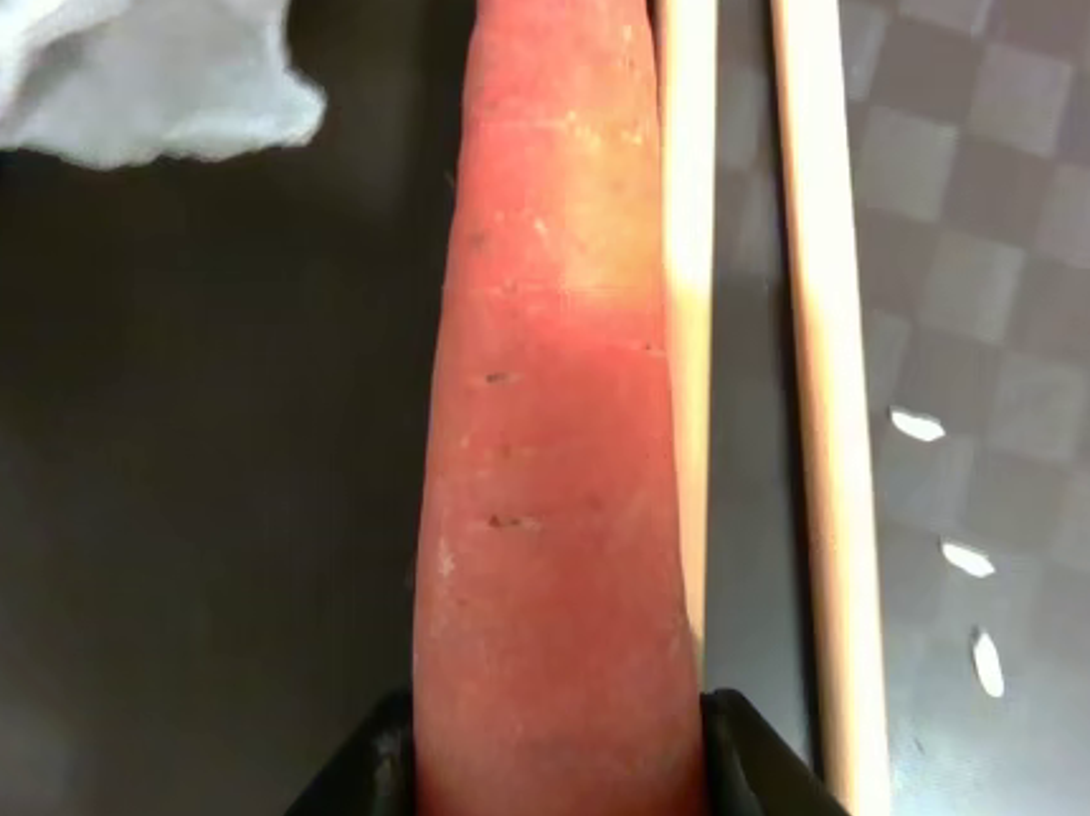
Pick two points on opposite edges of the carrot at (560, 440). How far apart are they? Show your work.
True span ~ 2.3 cm
Edge pixels: (429, 442), (669, 439)
Span in pixels = sqrt((669 - 429)**2 + (442 - 439)**2) = 240 px
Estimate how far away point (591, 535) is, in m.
0.074
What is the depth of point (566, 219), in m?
0.078
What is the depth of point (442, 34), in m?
0.102
